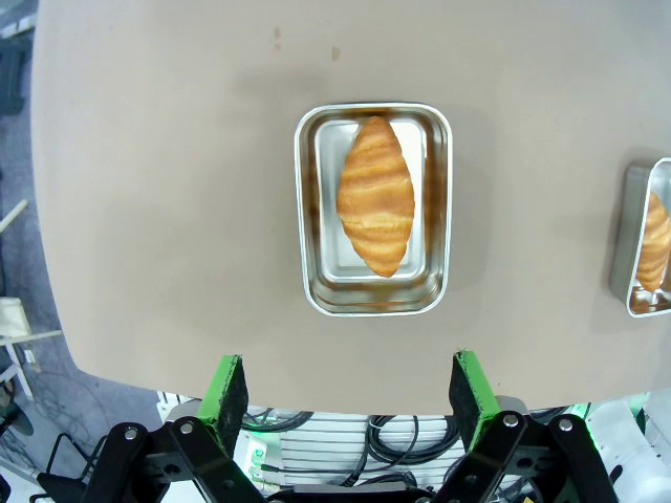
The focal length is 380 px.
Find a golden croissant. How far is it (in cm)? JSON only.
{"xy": [375, 196], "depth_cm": 31.0}
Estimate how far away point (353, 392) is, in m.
0.442
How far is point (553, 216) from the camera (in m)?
0.356
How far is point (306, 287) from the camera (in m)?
0.336
